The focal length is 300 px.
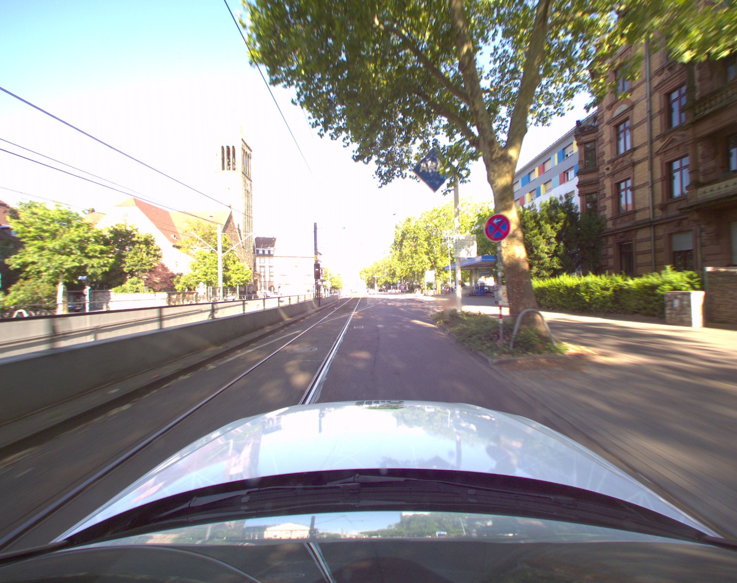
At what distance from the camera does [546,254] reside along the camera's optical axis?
16.3 meters

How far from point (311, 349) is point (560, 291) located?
13099mm

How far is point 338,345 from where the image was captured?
27.7ft

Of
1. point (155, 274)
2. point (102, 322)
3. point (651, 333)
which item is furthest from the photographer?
point (155, 274)

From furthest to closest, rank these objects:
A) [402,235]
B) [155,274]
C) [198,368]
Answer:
[402,235] → [155,274] → [198,368]

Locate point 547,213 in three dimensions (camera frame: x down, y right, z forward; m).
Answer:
(-4.48, 10.38, 17.01)

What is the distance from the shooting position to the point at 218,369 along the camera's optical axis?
6.07 meters

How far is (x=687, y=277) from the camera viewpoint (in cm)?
909

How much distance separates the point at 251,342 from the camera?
8664mm

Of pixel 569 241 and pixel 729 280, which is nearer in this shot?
pixel 729 280

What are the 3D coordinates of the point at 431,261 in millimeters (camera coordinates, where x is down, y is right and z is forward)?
(-7487, 15819, 74876)

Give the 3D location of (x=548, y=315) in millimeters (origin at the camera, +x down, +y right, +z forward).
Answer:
(1074, 8127, 13314)

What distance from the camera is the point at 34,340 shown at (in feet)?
35.8

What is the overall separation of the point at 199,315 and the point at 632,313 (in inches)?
956

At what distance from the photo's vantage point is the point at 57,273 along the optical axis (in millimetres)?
20047

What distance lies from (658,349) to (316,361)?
23.5 ft

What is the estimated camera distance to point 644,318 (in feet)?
34.1

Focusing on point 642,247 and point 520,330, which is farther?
point 642,247

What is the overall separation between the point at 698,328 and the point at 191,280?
173 feet

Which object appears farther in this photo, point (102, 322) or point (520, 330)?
point (102, 322)

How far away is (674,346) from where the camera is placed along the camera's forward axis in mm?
6178

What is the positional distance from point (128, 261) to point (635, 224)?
5350 centimetres

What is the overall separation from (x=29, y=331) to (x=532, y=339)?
16.1m
